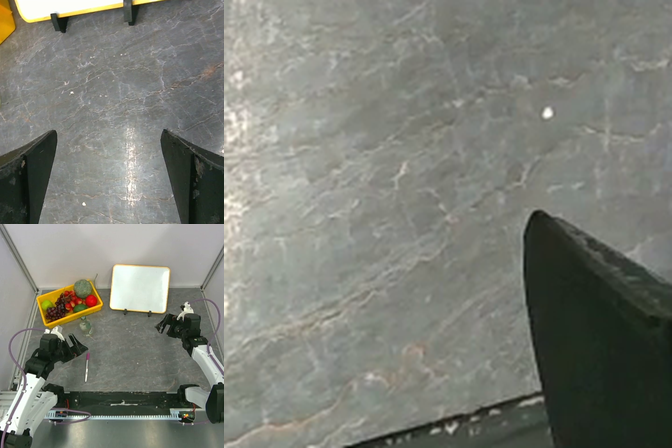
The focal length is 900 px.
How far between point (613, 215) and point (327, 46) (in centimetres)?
23.5

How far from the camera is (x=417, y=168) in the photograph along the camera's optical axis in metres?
0.392

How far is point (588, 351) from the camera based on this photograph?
127 mm

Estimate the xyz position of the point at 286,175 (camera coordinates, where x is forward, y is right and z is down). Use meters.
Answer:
(0.339, -0.061, -0.018)

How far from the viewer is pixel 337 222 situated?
0.366 m

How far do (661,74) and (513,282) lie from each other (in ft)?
0.499

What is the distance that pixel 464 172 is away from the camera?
417mm

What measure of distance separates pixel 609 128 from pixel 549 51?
0.072 meters

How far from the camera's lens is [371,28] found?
35.2 centimetres

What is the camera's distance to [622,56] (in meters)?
0.488

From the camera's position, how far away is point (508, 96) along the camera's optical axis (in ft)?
1.397

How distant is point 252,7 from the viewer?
12.09 inches

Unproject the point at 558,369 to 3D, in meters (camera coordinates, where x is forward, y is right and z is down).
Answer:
(0.140, 0.016, 0.021)

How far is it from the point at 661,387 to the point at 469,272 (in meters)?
0.332

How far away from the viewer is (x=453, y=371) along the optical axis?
448 millimetres

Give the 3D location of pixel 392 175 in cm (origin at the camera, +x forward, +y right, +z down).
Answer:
(38.2, -2.4, -2.1)
